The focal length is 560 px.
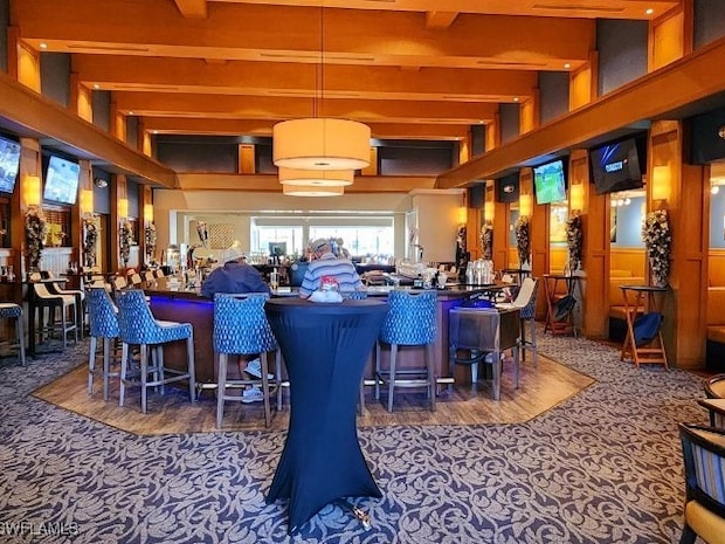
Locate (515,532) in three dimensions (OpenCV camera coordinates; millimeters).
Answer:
(785, 1341, 2894)

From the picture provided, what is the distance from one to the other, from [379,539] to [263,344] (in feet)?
7.03

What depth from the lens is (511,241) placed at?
13985 millimetres

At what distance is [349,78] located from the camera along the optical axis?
9.63m

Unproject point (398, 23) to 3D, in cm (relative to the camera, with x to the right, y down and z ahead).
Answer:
(49, -337, 766)

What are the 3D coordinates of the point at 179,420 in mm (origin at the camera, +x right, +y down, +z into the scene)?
(-1538, 1248, 4744)

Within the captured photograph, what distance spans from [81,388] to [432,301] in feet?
12.1

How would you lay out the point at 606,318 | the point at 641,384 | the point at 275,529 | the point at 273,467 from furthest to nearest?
1. the point at 606,318
2. the point at 641,384
3. the point at 273,467
4. the point at 275,529

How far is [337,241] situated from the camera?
11.0m

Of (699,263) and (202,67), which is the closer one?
(699,263)

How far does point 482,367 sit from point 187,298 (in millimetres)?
3164

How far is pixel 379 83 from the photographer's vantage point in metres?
9.71

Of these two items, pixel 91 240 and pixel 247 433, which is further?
pixel 91 240

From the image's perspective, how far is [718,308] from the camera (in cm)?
703

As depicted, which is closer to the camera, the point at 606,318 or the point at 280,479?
the point at 280,479

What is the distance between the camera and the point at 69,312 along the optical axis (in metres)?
10.1

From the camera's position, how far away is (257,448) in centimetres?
407

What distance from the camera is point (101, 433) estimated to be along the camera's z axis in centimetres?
439

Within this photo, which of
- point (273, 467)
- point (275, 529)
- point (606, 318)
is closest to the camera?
point (275, 529)

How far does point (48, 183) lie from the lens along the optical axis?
905cm

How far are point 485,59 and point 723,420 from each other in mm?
6399

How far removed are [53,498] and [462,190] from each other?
13.3 m

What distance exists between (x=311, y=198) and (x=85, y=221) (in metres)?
6.98
